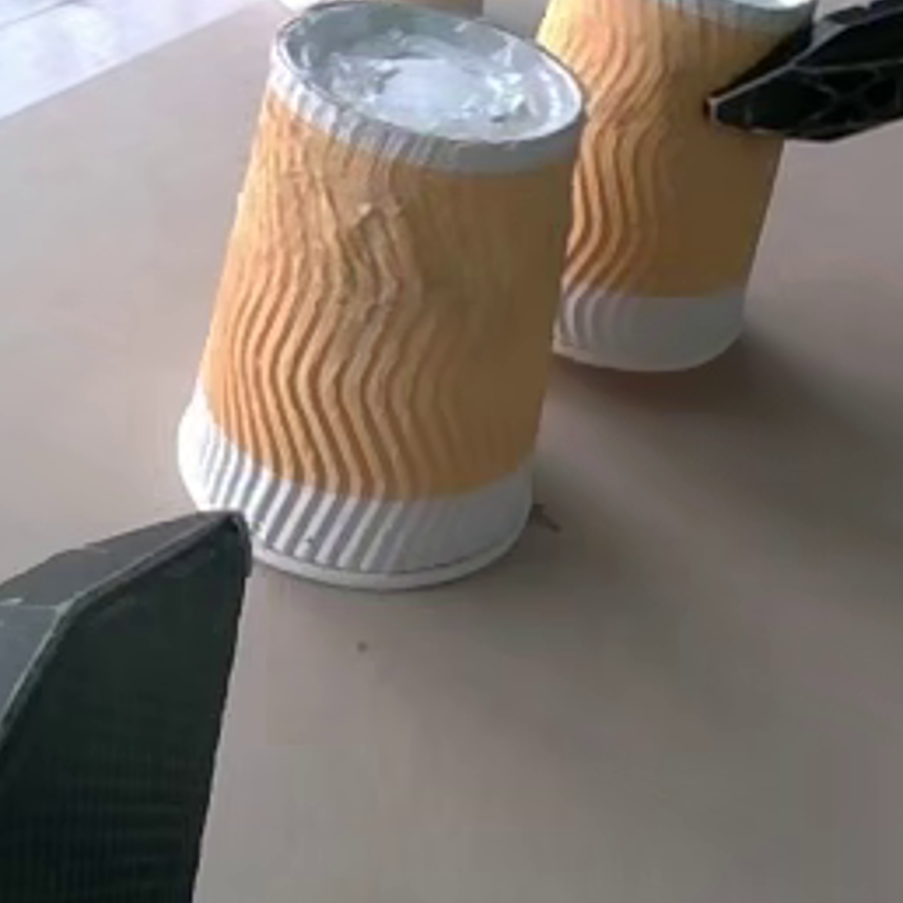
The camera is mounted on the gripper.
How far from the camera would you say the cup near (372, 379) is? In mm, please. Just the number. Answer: 226
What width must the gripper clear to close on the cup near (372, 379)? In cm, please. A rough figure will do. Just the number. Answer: 5
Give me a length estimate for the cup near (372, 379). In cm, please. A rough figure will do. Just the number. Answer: 10
